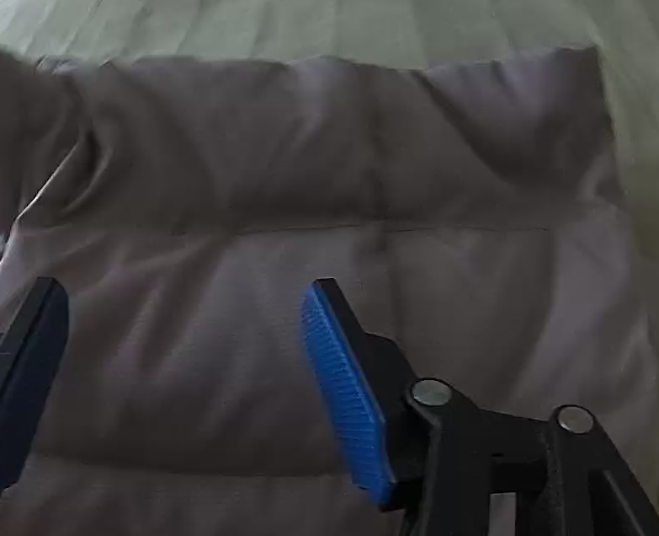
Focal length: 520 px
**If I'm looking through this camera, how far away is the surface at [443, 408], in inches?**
3.3 inches.

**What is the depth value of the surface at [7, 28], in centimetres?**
47.8 centimetres.

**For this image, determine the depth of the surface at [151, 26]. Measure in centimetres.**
42.9 centimetres.

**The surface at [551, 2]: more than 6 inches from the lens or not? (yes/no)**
Yes.

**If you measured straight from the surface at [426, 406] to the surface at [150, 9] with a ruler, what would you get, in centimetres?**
49.1 centimetres.

